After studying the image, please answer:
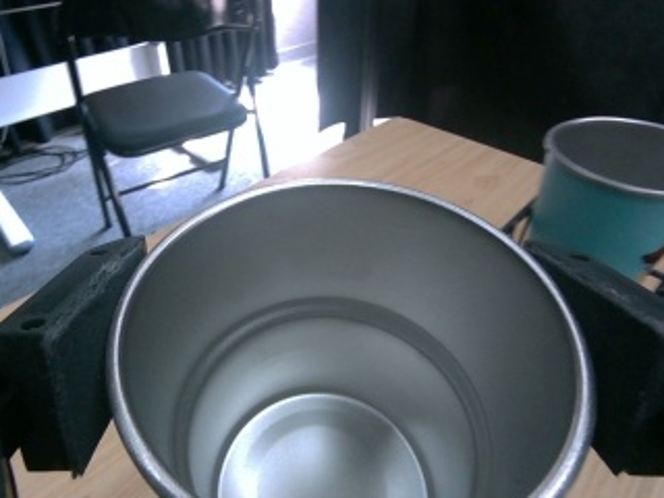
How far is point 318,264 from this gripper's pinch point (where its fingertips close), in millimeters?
16

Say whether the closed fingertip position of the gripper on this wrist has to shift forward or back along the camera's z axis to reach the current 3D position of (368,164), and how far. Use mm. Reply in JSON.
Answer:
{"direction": "forward", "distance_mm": 447}

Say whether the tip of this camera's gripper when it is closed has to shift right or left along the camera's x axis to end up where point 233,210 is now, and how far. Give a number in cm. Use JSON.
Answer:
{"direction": "left", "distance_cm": 1.7}

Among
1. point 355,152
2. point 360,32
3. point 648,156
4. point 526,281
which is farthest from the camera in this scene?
point 360,32

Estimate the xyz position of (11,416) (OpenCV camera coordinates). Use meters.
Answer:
(-0.045, 0.024, 0.059)

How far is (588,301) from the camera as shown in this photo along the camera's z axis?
0.080m

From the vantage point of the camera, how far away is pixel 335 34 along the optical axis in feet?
4.466

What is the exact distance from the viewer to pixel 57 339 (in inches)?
2.37

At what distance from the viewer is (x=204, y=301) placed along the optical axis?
3.50 inches

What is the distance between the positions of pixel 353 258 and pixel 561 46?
1354mm

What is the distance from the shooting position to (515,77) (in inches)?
52.11

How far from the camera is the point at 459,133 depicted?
5.029 feet

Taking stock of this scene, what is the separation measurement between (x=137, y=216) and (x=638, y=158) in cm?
143.4

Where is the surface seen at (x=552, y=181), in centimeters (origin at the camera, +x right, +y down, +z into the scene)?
(11.9, -3.7, 25.5)

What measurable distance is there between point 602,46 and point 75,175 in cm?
176.7

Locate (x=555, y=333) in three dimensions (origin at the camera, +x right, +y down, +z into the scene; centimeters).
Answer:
(3.6, 1.4, 7.6)

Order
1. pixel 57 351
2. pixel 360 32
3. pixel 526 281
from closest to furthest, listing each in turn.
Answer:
pixel 57 351 < pixel 526 281 < pixel 360 32

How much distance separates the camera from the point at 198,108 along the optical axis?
110.2 centimetres

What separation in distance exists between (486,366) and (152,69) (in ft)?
6.477

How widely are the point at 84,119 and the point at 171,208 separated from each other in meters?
0.528

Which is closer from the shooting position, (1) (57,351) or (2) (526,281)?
(1) (57,351)

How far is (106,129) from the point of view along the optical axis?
1.008 m

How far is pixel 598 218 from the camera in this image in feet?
0.792

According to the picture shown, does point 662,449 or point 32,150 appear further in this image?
point 32,150

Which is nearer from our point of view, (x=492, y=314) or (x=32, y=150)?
(x=492, y=314)

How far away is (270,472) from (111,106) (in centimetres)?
121.9

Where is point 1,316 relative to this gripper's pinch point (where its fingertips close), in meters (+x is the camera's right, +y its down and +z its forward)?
(-0.272, 0.048, 0.232)
